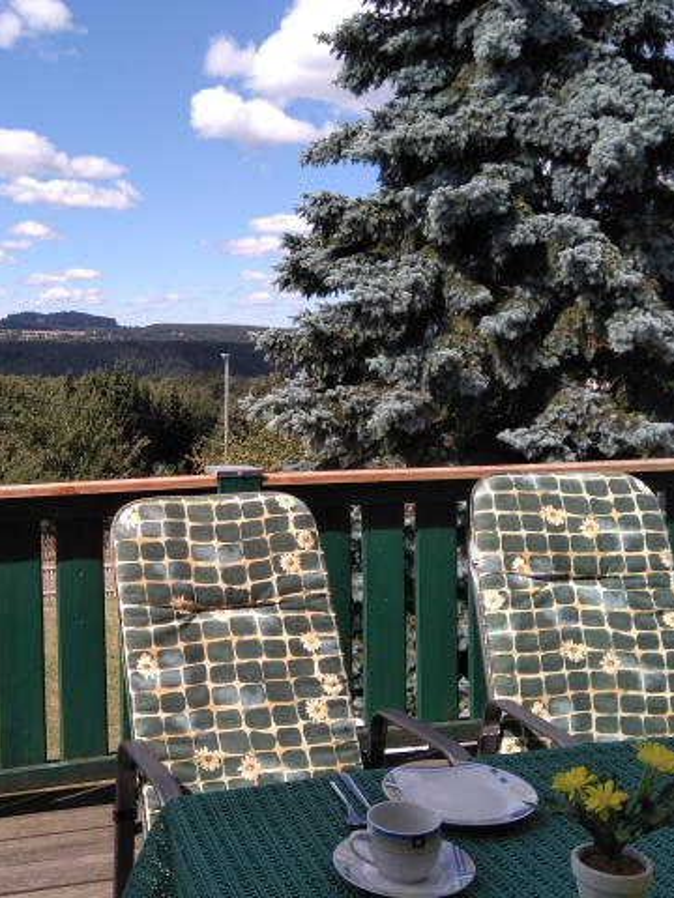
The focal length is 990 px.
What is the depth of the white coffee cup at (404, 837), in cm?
105.8
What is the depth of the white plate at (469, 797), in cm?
128.9
